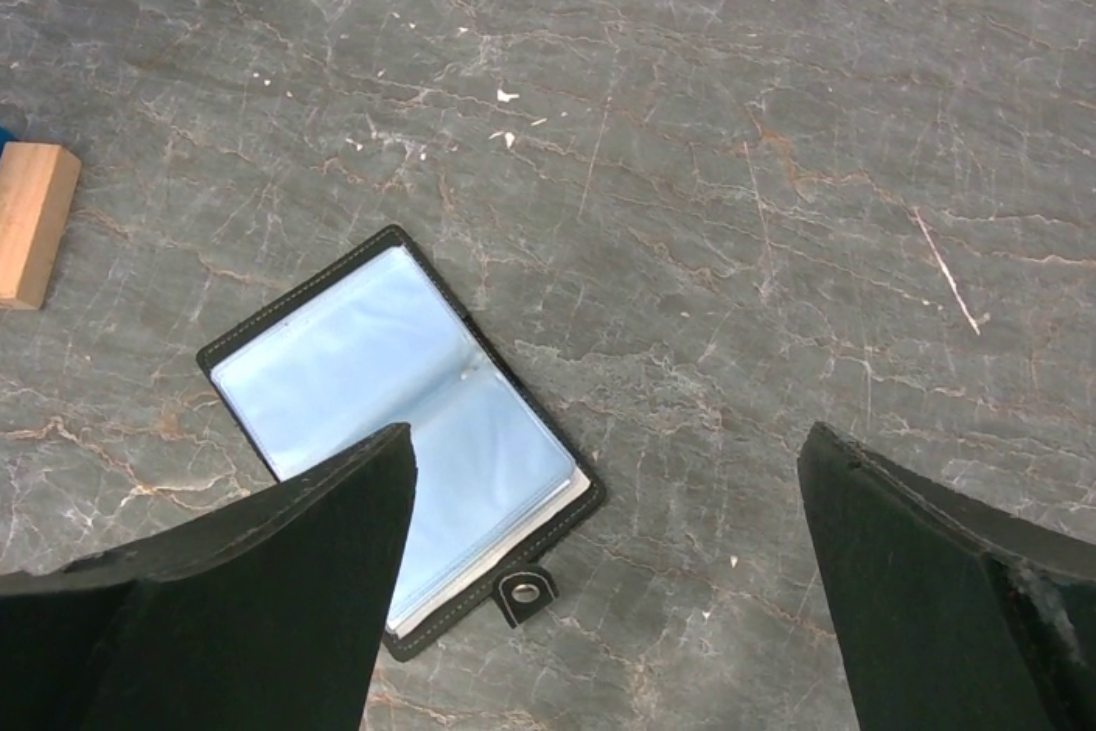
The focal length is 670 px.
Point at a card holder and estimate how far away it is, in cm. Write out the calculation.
Pixel: (363, 353)
Edges: (305, 282), (528, 615)
Apparent size = √((528 − 305)² + (615 − 282)²) = 401 px
Physical size ≈ 17.3 cm
Distance = focal length × physical size ÷ apparent size = 670 × 17.3 ÷ 401 = 28.9 cm
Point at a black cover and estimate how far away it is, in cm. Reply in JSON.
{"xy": [404, 644], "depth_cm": 25.9}
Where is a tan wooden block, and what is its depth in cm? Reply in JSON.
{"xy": [28, 201], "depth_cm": 29.3}
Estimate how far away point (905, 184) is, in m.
0.332
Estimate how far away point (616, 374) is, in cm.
29.8
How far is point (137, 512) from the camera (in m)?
0.271
